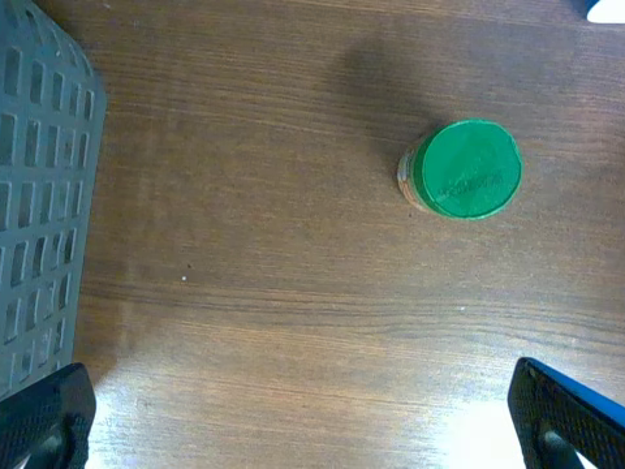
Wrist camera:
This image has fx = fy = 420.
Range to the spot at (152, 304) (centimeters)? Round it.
37 cm
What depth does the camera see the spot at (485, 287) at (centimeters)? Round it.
37 cm
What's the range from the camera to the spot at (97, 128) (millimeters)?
347 mm
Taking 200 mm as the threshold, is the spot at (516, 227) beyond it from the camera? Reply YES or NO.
YES
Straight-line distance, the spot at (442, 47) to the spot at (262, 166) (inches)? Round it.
7 in
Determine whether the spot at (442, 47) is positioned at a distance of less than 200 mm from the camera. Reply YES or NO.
NO
